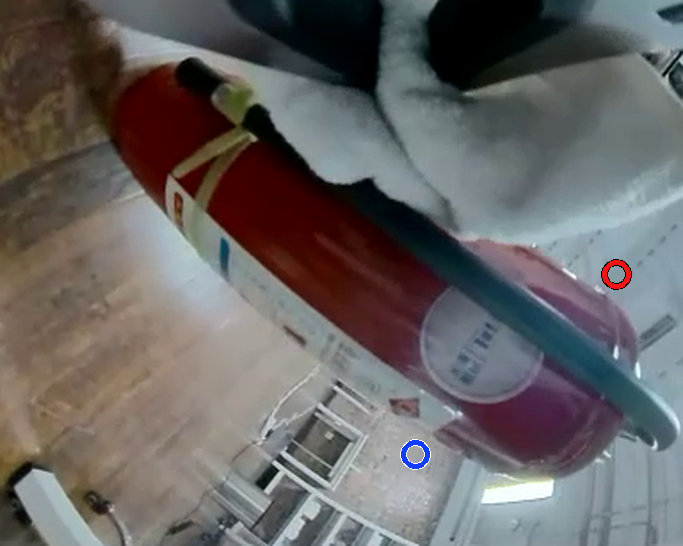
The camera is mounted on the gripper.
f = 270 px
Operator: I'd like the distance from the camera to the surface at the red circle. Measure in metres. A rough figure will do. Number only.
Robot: 2.9
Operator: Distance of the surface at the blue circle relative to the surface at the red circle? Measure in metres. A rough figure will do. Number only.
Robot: 4.3
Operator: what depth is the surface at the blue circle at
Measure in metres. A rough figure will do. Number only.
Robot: 3.8
